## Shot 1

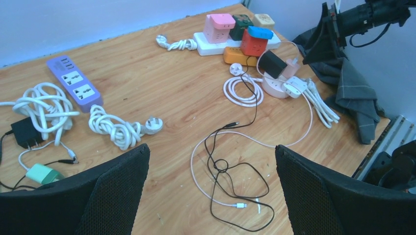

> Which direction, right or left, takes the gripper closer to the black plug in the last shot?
left
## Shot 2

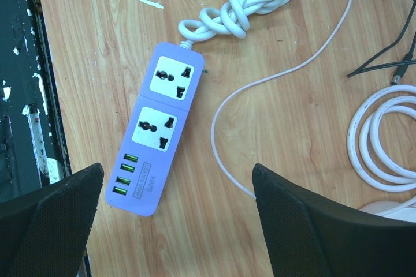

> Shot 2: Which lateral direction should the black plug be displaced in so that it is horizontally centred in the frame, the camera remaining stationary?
left
